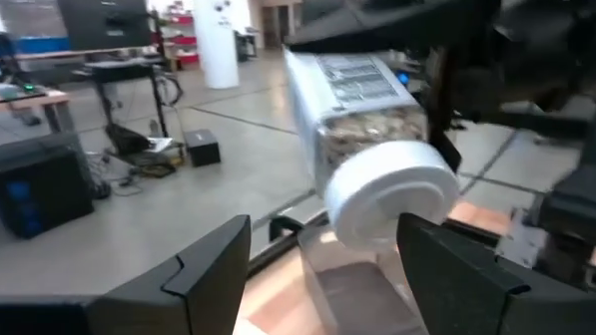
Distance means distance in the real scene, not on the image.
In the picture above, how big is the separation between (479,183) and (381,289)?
254.6 centimetres

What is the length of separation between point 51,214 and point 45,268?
0.58m

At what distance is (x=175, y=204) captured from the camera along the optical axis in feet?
8.87

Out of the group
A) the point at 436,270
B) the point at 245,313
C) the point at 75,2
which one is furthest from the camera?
the point at 75,2

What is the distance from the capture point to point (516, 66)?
15.3cm

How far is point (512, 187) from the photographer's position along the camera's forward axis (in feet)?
8.41

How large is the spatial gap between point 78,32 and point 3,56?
2.504 ft

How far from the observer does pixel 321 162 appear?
0.376 feet

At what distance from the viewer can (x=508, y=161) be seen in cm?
304.4

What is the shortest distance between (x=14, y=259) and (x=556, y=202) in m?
2.86

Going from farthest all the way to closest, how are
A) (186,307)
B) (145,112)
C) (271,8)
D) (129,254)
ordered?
1. (271,8)
2. (145,112)
3. (129,254)
4. (186,307)

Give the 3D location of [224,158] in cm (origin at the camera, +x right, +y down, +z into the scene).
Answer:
(-81.6, -10.5, 356.8)

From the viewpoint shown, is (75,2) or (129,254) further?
(75,2)

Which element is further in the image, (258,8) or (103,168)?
(258,8)

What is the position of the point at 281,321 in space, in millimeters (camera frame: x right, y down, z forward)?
(-24, 213, 443)

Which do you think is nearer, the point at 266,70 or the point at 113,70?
the point at 113,70

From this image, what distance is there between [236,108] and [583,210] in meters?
4.97

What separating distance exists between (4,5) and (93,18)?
1.85 meters

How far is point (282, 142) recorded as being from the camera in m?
3.92

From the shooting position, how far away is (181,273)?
0.07 metres

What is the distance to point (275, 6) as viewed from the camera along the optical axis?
592.3 cm

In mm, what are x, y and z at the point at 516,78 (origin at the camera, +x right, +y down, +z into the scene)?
(106, -43, 156)

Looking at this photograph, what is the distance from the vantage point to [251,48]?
6235mm
